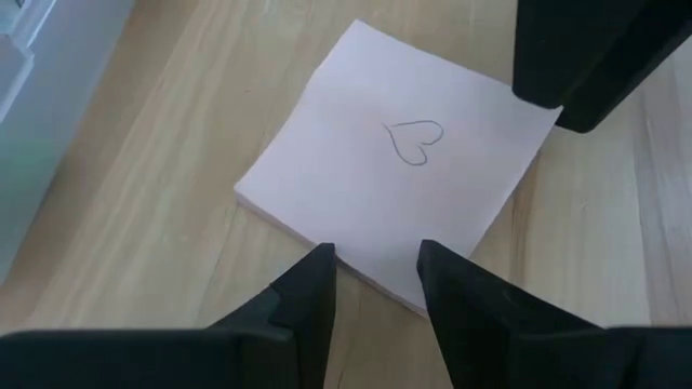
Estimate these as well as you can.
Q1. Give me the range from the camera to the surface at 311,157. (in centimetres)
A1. The camera sees the surface at 311,157 at a depth of 9.8 centimetres.

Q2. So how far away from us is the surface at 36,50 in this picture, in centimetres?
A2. The surface at 36,50 sits 9.2 centimetres from the camera.

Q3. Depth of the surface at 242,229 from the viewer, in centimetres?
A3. The surface at 242,229 appears at a camera distance of 8.9 centimetres.

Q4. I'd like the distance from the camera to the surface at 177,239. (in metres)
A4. The surface at 177,239 lies at roughly 0.087 metres from the camera.

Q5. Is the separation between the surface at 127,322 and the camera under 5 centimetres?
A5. nope

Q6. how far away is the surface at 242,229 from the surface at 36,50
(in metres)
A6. The surface at 36,50 and the surface at 242,229 sit about 0.073 metres from each other.

